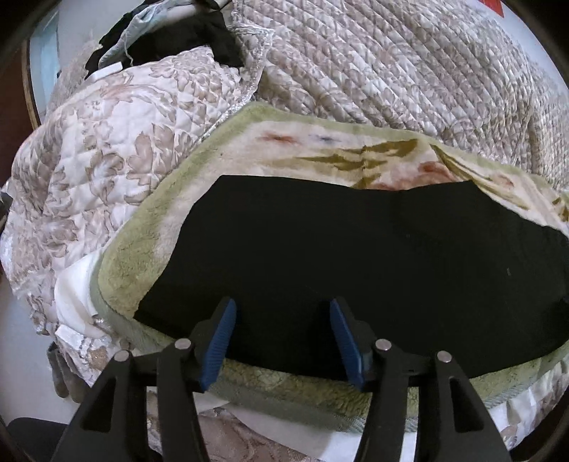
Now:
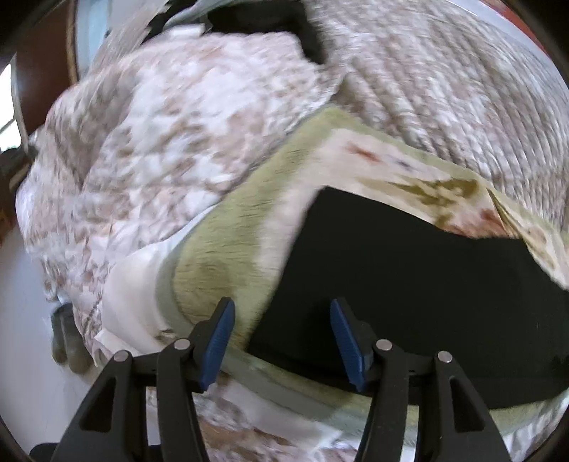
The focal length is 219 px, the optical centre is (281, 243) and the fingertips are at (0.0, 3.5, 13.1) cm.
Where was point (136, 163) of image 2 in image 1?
[73, 193]
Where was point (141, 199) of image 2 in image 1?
[83, 221]
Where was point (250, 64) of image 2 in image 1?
[156, 87]
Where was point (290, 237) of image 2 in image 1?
[182, 225]
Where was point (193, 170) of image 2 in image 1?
[115, 188]
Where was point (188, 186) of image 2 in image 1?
[114, 202]
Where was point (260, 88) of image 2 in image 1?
[165, 106]
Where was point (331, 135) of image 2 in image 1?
[245, 130]
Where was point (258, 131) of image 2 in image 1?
[168, 144]
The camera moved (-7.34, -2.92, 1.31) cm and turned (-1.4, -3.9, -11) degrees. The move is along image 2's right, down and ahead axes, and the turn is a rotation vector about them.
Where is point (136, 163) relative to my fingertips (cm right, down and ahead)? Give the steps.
Same point in image 1: (73, 193)
Lens distortion: too large to triangulate
Depth by eye ≈ 14.7 cm
Right of the camera ≈ -12.3 cm
Down from the camera ≈ -6.8 cm
Offset = (right, down, depth) - fingertips = (-12.3, -6.8, 14.7) - (0.0, 3.5, 13.1) = (-12.3, -10.3, 1.6) cm
Between the fingers? no
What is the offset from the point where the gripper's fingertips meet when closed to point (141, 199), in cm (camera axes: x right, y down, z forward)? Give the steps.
Same point in image 1: (83, 221)
Lens distortion: too large to triangulate
Depth by eye ≈ 17.1 cm
Right of the camera ≈ -13.0 cm
Down from the camera ≈ -4.2 cm
Offset = (right, down, depth) - fingertips = (-13.0, -4.2, 17.1) - (0.0, 3.5, 13.1) = (-13.0, -7.7, 4.0) cm
Between the fingers? no
